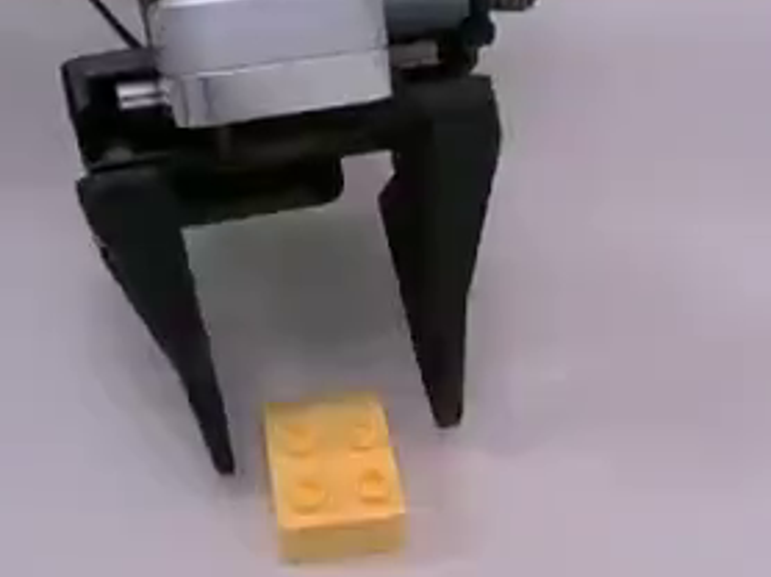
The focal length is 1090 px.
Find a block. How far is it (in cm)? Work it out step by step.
Location: (328, 453)
Endpoints: (325, 401), (345, 555)
Apparent size = √((345 - 325)² + (555 - 401)²) = 155 px
Actual size ≈ 4.0 cm
Depth = focal length × actual size / apparent size = 1090 × 4.0 / 155 = 28.1 cm
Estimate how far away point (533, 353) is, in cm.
32.6
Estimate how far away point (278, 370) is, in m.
0.315
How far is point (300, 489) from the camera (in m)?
0.270
